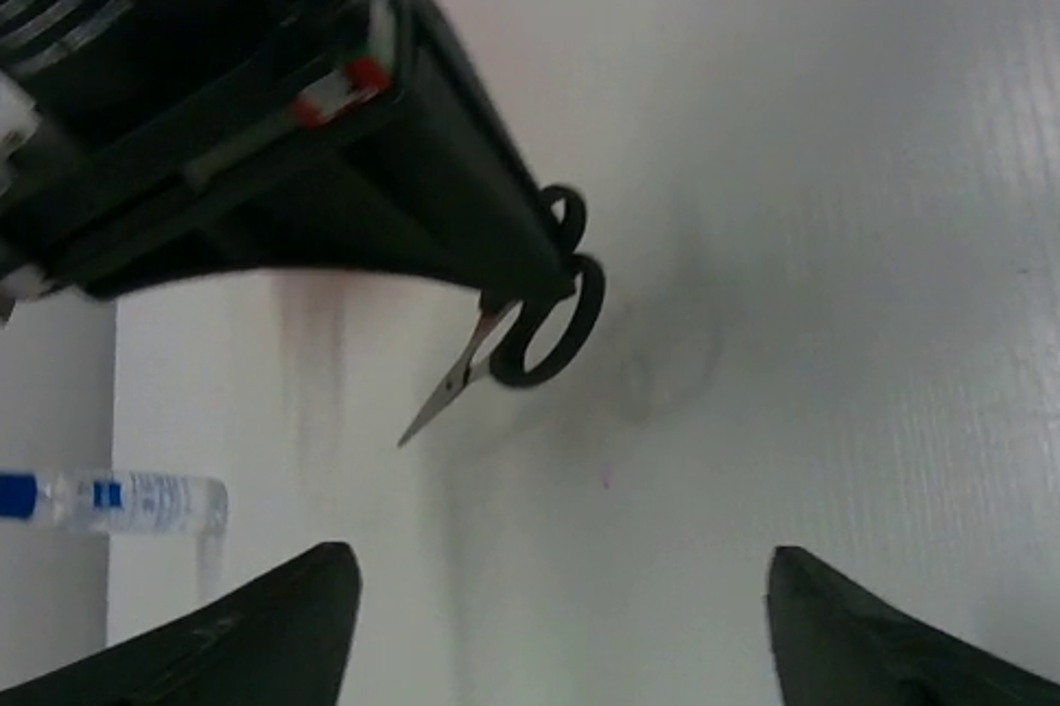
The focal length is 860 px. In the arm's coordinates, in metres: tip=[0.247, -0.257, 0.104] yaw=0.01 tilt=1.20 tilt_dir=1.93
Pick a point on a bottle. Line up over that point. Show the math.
Bottle: at (92, 499)
Where the gripper would land: (835, 585)
Error right in the picture ≈ -0.345 m
Error up in the picture ≈ 0.051 m
Picture right, in the arm's axes = (cos(yaw), sin(yaw)) = (cos(0.01), sin(0.01)) = (1.000, 0.010)
Picture up, in the arm's axes = (-sin(yaw), cos(yaw)) = (-0.010, 1.000)
Move = error right * picture right + error up * picture up = -0.345 * (1.000, 0.010) + 0.051 * (-0.010, 1.000) = (-0.346, 0.048) m
Goal = tip + move = (0.247, -0.257) + (-0.346, 0.048) = (-0.099, -0.209) m
Distance to move = sqrt((-0.346)^2 + 0.048^2) = 0.349 m
Lined up already (within 0.02 m)? 0.349 >= 0.02, so no
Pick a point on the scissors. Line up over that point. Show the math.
Scissors: at (505, 363)
Where the gripper would land: (835, 585)
Error right in the picture ≈ -0.072 m
Error up in the picture ≈ 0.065 m
Picture right, in the arm's axes = (cos(yaw), sin(yaw)) = (cos(0.01), sin(0.01)) = (1.000, 0.010)
Picture up, in the arm's axes = (-sin(yaw), cos(yaw)) = (-0.010, 1.000)
Move = error right * picture right + error up * picture up = -0.072 * (1.000, 0.010) + 0.065 * (-0.010, 1.000) = (-0.073, 0.064) m
Goal = tip + move = (0.247, -0.257) + (-0.073, 0.064) = (0.174, -0.193) m
Distance to move = sqrt((-0.073)^2 + 0.064^2) = 0.097 m
Lined up already (within 0.02 m)? 0.097 >= 0.02, so no
